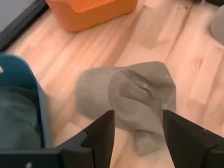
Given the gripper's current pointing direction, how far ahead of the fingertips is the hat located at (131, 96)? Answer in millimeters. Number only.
215
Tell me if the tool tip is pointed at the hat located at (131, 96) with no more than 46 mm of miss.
Nope
